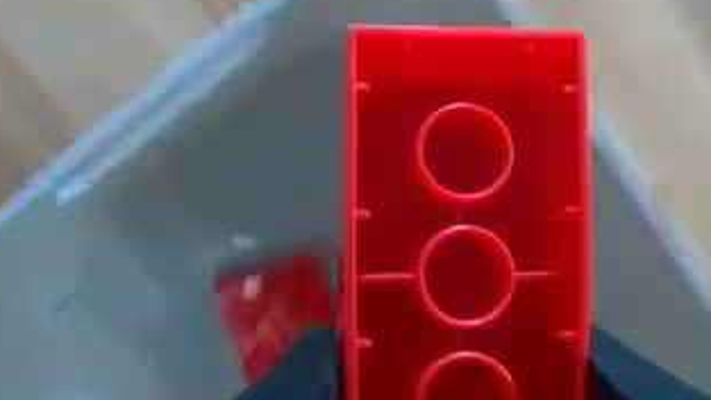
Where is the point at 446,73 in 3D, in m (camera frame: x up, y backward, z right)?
(0.016, -0.093, 0.012)

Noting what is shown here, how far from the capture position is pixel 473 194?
0.091 metres

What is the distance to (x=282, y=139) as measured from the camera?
0.228 metres

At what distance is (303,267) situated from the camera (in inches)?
8.92

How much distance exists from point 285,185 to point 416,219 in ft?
0.467

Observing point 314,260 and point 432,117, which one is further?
point 314,260

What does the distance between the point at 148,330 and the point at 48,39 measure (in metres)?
0.092

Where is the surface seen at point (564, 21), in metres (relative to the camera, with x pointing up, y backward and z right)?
(0.057, -0.234, 0.067)

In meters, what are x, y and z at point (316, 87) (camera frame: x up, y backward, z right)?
(0.034, -0.227, -0.011)

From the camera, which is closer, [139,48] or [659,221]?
[659,221]

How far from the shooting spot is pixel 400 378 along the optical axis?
0.089m

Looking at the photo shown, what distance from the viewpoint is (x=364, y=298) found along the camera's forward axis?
9.0 cm

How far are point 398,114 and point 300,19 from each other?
5.50 inches

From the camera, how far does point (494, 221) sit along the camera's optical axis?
0.301 ft

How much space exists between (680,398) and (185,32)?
0.181 meters

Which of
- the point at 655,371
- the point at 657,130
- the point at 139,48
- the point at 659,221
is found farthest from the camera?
the point at 657,130

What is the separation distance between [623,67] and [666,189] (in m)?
0.044

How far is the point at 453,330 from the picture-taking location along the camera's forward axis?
0.294 feet

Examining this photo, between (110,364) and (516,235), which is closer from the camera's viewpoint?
(516,235)

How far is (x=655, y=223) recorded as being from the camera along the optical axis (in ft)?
0.517

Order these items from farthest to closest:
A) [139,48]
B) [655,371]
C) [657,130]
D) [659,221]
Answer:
[657,130], [139,48], [659,221], [655,371]

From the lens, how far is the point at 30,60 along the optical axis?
217mm

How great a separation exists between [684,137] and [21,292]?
21.8cm
